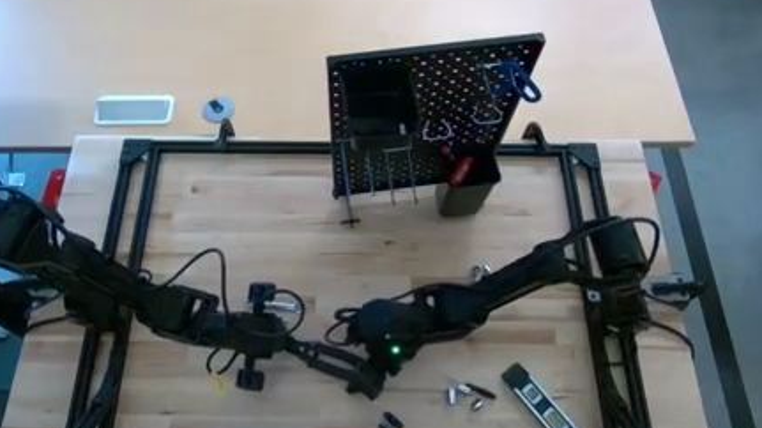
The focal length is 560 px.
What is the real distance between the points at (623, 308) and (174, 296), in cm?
69.1
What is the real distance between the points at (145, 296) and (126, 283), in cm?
3.9
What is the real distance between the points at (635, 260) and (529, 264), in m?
0.123
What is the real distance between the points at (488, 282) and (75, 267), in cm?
54.0
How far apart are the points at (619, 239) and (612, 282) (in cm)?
5.3
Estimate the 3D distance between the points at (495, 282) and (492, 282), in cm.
0.6
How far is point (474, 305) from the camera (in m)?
0.813
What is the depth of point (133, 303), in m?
0.771
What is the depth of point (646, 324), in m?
0.920
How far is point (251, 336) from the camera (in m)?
0.838
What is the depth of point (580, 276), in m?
0.699
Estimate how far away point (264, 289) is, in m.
0.961
